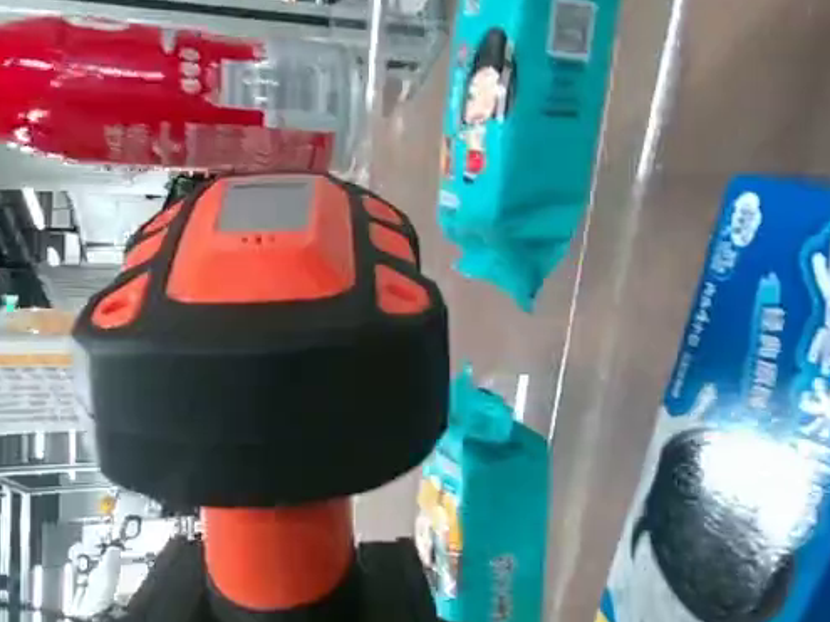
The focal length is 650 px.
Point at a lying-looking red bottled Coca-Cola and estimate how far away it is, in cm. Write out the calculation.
Position in the image: (42, 86)
Opposite edges: (78, 159), (89, 19)
Size in pixels = √((89 − 78)² + (159 − 19)²) = 140 px
Real size ≈ 4.9 cm
Depth = focal length × real size ÷ size in pixels = 650 × 4.9 ÷ 140 = 22.8 cm
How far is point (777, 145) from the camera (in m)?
0.239
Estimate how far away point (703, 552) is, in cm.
17.0
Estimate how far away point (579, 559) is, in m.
0.244
